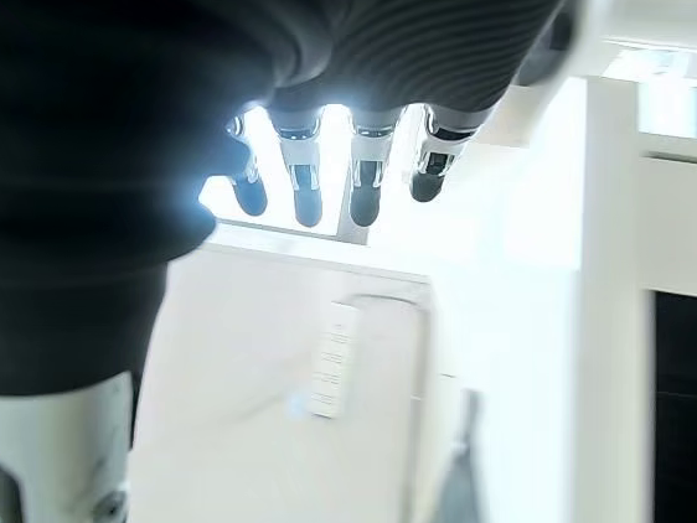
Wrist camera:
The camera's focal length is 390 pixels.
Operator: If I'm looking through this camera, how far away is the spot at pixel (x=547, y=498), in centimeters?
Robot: approx. 20.6 cm
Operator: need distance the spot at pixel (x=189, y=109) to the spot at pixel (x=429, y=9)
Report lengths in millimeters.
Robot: approx. 46 mm
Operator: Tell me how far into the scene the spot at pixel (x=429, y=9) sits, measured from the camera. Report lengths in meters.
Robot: approx. 0.070 m
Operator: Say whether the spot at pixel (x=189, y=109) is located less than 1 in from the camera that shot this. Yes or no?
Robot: no
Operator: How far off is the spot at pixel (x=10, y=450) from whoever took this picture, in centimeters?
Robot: approx. 4.9 cm
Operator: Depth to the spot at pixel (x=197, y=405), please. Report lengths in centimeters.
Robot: approx. 74.1 cm
